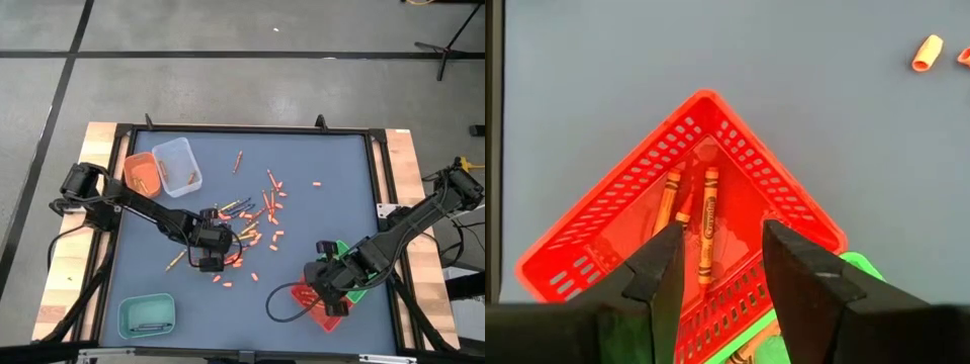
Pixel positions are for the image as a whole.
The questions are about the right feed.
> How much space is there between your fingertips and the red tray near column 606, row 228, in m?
0.150 m
